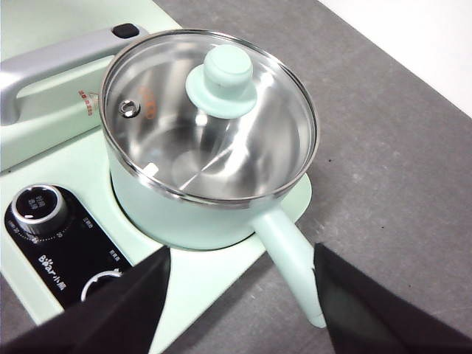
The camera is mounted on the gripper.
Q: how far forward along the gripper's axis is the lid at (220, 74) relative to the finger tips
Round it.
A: 11 cm forward.
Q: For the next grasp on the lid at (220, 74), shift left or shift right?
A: From what I can see, left.
